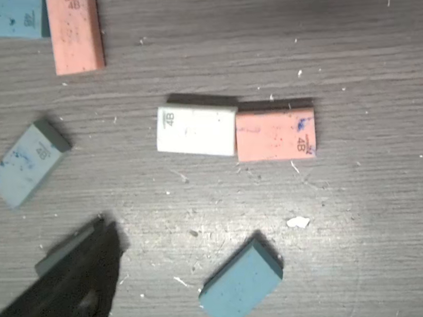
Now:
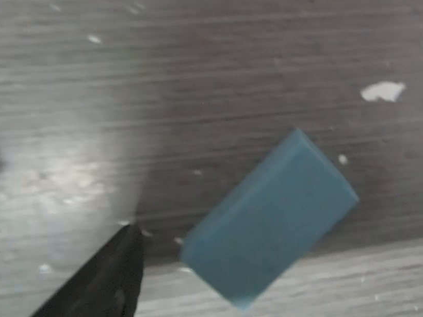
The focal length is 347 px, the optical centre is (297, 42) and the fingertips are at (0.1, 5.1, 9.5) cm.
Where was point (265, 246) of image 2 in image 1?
[236, 298]
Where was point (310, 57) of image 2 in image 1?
[260, 204]
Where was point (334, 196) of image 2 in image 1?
[271, 276]
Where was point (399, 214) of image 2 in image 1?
[314, 291]
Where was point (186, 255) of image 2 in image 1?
[201, 298]
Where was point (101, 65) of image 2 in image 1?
[168, 204]
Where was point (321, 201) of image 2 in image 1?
[264, 278]
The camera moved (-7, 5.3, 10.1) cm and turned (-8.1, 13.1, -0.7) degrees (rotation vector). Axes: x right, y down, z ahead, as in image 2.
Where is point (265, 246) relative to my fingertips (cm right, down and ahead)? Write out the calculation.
Match in image 1: (236, 298)
Lens distortion: small
Without the rotation = (236, 298) rotated by (8.1, -13.1, 0.7) degrees = (156, 241)
Disparity in x = 156 - 265 = -109 px
Pixels from centre = 156 - 297 = -141 px
Depth = (focal length * move right - pixels from centre * move ahead) / disparity = (347 * (-7) - (-141) * 10.1) / (-109) = (-2429 - (-1424.1)) / (-109) = -1004.9 / (-109) = 9.2 cm
Right of the camera: about -0.9 cm
Down from the camera: about 5.1 cm
From the fingertips = (right, down, depth) - fingertips = (-0.9, 5.1, 9.2) - (0.1, 5.1, 9.5) = (-1.0, 0.0, -0.3) cm
Would closing now pinch that exact spot? yes
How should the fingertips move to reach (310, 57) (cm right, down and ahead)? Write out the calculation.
Match in image 1: (260, 204)
Lens distortion: small
Without the rotation = (260, 204) rotated by (8.1, -13.1, 0.7) degrees = (179, 153)
Disparity in x = 179 - 310 = -131 px
Pixels from centre = 179 - 297 = -118 px
Depth = (focal length * move right - pixels from centre * move ahead) / disparity = (347 * (-7) - (-118) * 10.1) / (-131) = (-2429 - (-1191.8)) / (-131) = -1237.2 / (-131) = 9.4 cm
Right of the camera = (x - centre x) * depth / focal length = (310 - 297) * 9.4 / 347 = 0.4 cm
Down from the camera = (y - centre y) * depth / focal length = (57 - 42) * 9.4 / 347 = 0.4 cm
From the fingertips = (right, down, depth) - fingertips = (0.4, 0.4, 9.4) - (0.1, 5.1, 9.5) = (0.3, -4.7, -0.1) cm
Would closing now pinch that exact spot? no
